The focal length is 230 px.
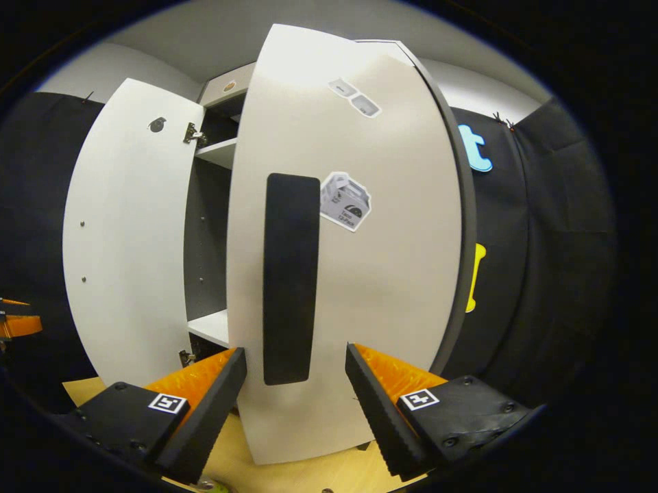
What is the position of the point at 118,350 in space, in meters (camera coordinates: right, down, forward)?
(-0.364, 0.217, 0.207)

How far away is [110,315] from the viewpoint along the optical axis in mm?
210

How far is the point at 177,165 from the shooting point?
13.37 inches

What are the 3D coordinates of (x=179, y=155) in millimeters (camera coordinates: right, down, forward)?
(-297, -219, 338)

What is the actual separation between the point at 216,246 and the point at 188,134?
1.035 ft

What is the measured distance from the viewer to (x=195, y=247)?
41.6 cm

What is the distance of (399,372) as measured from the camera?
0.099 meters

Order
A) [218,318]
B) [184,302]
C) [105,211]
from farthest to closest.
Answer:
[218,318]
[184,302]
[105,211]

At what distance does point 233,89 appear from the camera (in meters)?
0.344

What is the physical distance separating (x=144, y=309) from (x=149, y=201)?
9.17 inches

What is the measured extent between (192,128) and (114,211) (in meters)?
0.274

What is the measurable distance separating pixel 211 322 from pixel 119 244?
0.953 feet

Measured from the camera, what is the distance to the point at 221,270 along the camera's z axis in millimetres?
501

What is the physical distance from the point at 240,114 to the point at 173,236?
1.316 ft

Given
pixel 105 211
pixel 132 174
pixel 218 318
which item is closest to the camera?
pixel 105 211

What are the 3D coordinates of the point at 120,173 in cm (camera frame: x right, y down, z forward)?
(-33.6, -14.6, 21.9)

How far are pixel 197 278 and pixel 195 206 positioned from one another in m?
0.185

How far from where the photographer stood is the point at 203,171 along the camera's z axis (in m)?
0.419

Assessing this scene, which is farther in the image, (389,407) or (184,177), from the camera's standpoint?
(184,177)

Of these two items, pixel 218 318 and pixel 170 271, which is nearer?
pixel 170 271

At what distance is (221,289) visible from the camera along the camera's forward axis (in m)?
0.502

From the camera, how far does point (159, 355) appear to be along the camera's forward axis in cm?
29.8

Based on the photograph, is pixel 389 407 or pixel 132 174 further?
pixel 132 174
